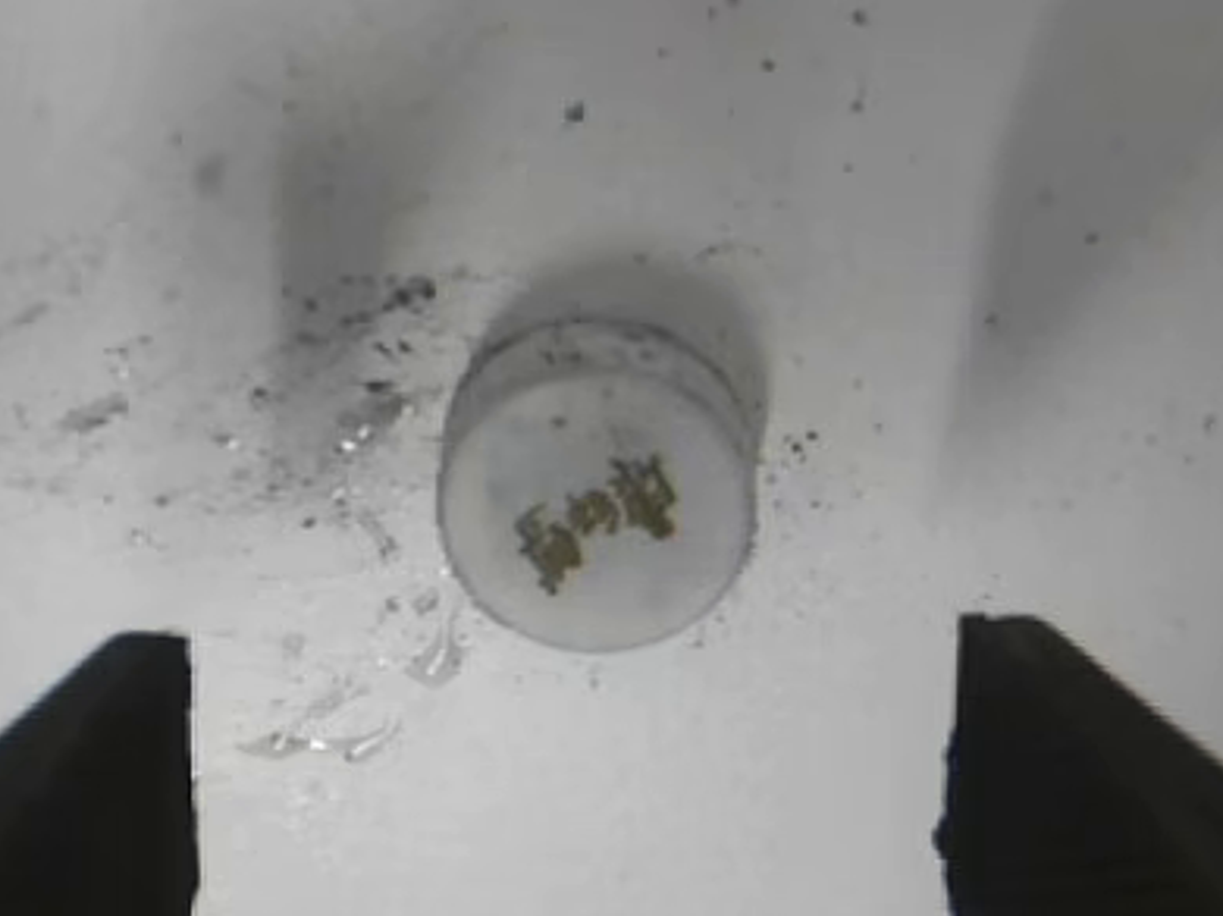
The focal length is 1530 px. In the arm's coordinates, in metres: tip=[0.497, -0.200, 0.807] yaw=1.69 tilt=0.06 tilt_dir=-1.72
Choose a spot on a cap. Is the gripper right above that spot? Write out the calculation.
Cap: at (600, 490)
Going straight down, the gripper lands at: (587, 597)
Error right in the image ≈ 0.001 m
Error up in the image ≈ 0.011 m
Image right, in the arm's axes = (cos(yaw), sin(yaw)) = (cos(1.69), sin(1.69)) = (-0.119, 0.993)
Image up, in the arm's axes = (-sin(yaw), cos(yaw)) = (-0.993, -0.119)
Move = error right × image right + error up × image up = 0.001 × (-0.119, 0.993) + 0.011 × (-0.993, -0.119) = (-0.011, 0.000) m
Target = tip + move = (0.497, -0.200) + (-0.011, 0.000) = (0.486, -0.200) m
Distance to move = √((-0.011)² + 0.000²) = 0.011 m
Lined up (within 0.02 m)? 0.011 < 0.02, so yes
